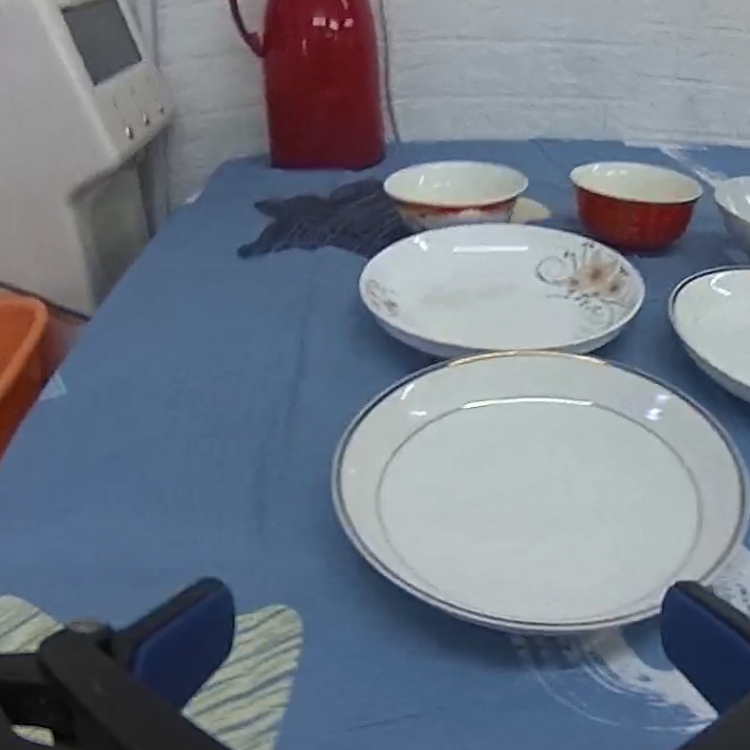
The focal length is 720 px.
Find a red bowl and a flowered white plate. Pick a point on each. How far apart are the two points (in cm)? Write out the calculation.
Red bowl: at (630, 204), depth: about 50.9 cm
Flowered white plate: at (455, 290), depth: about 48.3 cm
Offset in the image plane: about 14.9 cm
Depth offset = 50.9 - 48.3 = 2.6 cm
Straight-line distance = sqrt(offset in the image plane^2 + depth offset^2) = sqrt(14.9^2 + 2.6^2) = 15.1 cm
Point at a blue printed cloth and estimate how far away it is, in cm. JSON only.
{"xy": [174, 459], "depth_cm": 34.9}
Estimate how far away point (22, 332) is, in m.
0.669
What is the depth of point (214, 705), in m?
0.235
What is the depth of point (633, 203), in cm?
50.6
